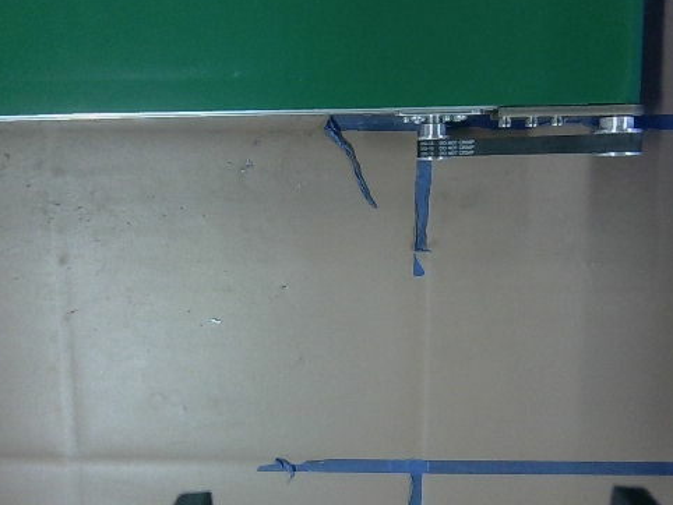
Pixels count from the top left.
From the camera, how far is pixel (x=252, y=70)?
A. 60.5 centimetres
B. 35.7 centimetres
B. 35.7 centimetres
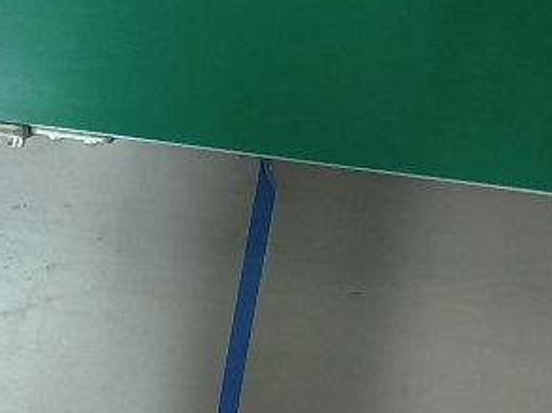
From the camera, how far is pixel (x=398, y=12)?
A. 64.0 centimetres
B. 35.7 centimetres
B. 35.7 centimetres
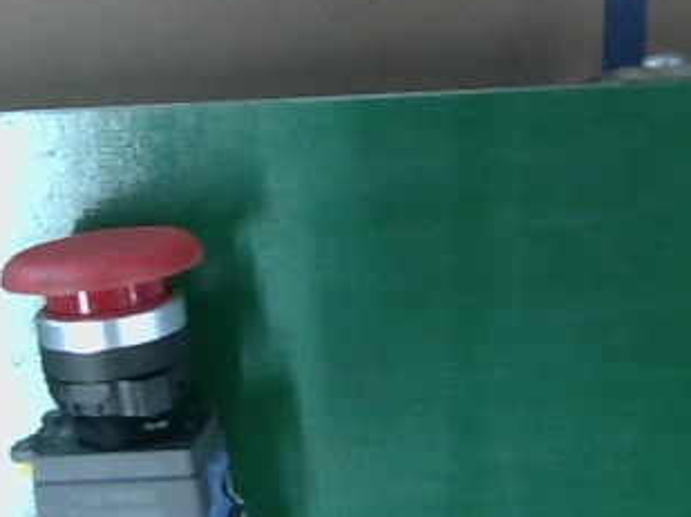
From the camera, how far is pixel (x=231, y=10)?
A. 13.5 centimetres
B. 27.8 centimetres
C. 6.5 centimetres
B. 27.8 centimetres
